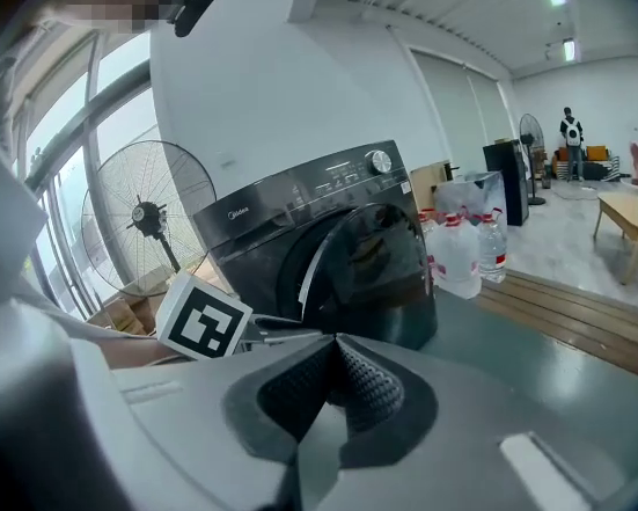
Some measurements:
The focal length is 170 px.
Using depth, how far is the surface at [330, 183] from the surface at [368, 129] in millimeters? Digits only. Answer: 1196
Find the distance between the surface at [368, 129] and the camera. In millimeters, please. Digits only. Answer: 1188
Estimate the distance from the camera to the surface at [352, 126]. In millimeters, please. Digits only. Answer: 1154
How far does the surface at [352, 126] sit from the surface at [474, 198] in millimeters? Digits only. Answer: 1128
